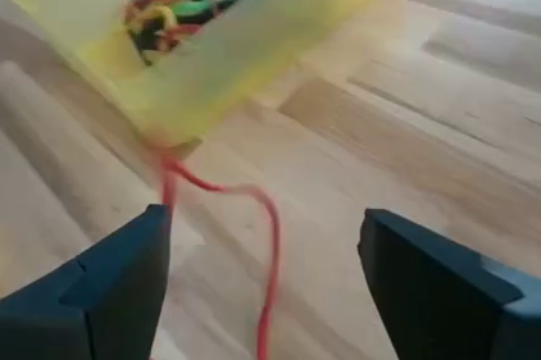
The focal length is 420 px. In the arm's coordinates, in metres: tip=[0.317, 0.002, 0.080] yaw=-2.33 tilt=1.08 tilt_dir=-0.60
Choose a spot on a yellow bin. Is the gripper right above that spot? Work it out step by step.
Yellow bin: at (173, 95)
Where the gripper would land: (314, 323)
Offset right in the picture ~ -0.057 m
Offset up in the picture ~ 0.110 m
Picture right, in the arm's axes = (cos(yaw), sin(yaw)) = (cos(-2.33), sin(-2.33)) = (-0.688, -0.725)
Picture up, in the arm's axes = (-sin(yaw), cos(yaw)) = (0.725, -0.688)
Move = offset right * picture right + offset up * picture up = -0.057 * (-0.688, -0.725) + 0.110 * (0.725, -0.688) = (0.119, -0.034) m
Goal = tip + move = (0.317, 0.002) + (0.119, -0.034) = (0.436, -0.032) m
Length of the move = sqrt(0.119**2 + (-0.034)**2) = 0.124 m
Lined up (within 0.02 m)? 0.124 >= 0.02, so no
